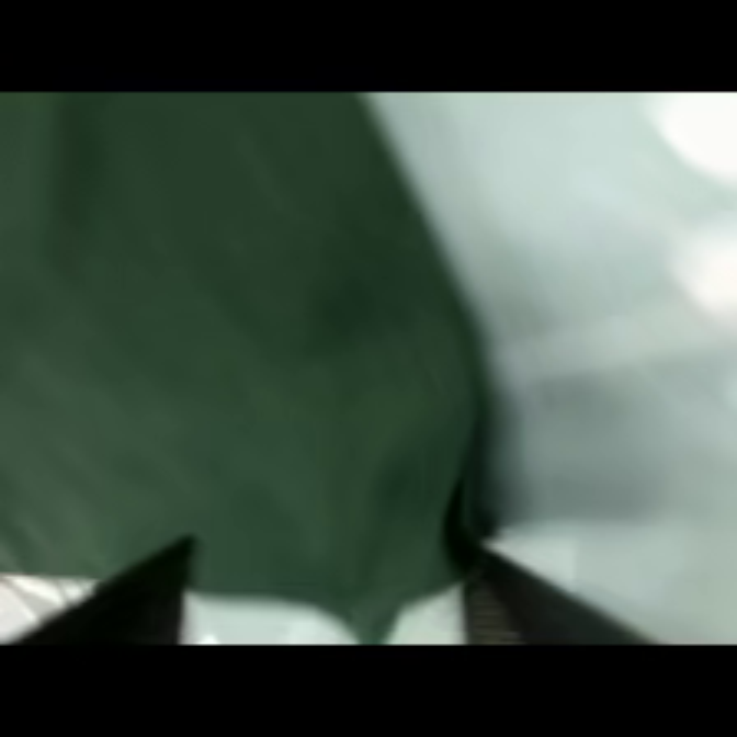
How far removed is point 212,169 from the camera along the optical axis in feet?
0.50

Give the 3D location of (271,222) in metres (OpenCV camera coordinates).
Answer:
(-0.010, -0.038, 0.152)

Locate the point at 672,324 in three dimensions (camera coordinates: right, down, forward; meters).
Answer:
(0.058, -0.014, 0.124)

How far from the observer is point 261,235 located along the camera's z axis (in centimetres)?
15.5

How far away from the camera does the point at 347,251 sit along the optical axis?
0.486 ft

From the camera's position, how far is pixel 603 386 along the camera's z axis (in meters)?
0.14

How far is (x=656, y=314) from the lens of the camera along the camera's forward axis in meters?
0.12

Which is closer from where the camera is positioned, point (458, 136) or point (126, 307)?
point (458, 136)

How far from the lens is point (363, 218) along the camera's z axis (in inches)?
5.58

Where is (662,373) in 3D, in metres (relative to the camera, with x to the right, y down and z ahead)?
(0.059, -0.006, 0.131)

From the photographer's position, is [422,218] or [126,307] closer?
[422,218]

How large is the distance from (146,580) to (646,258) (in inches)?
4.54

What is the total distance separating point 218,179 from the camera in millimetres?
153

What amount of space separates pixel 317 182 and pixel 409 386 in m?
0.05

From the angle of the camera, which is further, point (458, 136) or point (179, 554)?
point (179, 554)

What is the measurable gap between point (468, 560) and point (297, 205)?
93mm

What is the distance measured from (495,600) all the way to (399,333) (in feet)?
0.20

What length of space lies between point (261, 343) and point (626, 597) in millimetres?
100

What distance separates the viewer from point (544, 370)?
0.462 ft

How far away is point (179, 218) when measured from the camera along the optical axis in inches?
6.43

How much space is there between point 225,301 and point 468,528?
7.7 cm
